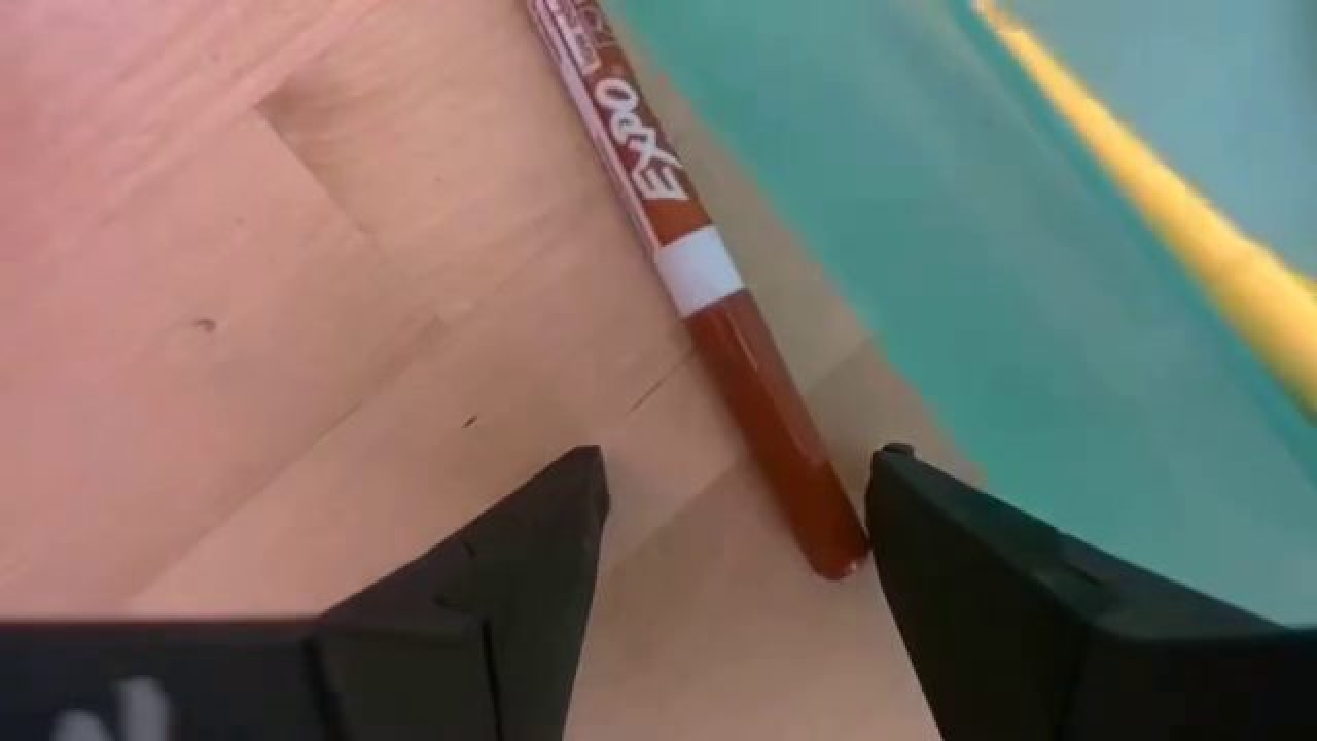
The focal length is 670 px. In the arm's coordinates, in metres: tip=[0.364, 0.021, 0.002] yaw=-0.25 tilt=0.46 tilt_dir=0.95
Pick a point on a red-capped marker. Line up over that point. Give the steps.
Red-capped marker: pixel (690, 268)
Going straight down, the gripper lands at: (720, 479)
Offset right in the image ≈ -0.006 m
Offset up in the image ≈ 0.033 m
Image right, in the arm's axes = (cos(yaw), sin(yaw)) = (cos(-0.25), sin(-0.25)) = (0.969, -0.247)
Image up, in the arm's axes = (-sin(yaw), cos(yaw)) = (0.247, 0.969)
Move = offset right × image right + offset up × image up = -0.006 × (0.969, -0.247) + 0.033 × (0.247, 0.969) = (0.002, 0.033) m
Target = tip + move = (0.364, 0.021) + (0.002, 0.033) = (0.366, 0.054) m
Distance to move = √(0.002² + 0.033²) = 0.033 m
Already lined up (within 0.02 m)? 0.033 ≥ 0.02, so no
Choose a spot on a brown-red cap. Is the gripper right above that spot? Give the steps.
Brown-red cap: pixel (710, 315)
Going straight down, the gripper lands at: (720, 479)
Offset right in the image ≈ -0.004 m
Offset up in the image ≈ 0.026 m
Image right, in the arm's axes = (cos(yaw), sin(yaw)) = (cos(-0.25), sin(-0.25)) = (0.969, -0.247)
Image up, in the arm's axes = (-sin(yaw), cos(yaw)) = (0.247, 0.969)
Move = offset right × image right + offset up × image up = -0.004 × (0.969, -0.247) + 0.026 × (0.247, 0.969) = (0.003, 0.026) m
Target = tip + move = (0.364, 0.021) + (0.003, 0.026) = (0.367, 0.047) m
Distance to move = √(0.003² + 0.026²) = 0.026 m
Lined up (within 0.02 m)? 0.026 ≥ 0.02, so no
